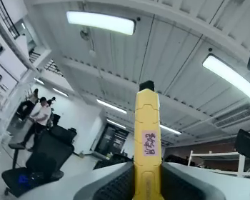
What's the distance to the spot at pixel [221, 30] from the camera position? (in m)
0.923
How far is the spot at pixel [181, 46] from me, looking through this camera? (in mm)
1451
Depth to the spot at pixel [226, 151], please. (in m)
2.089
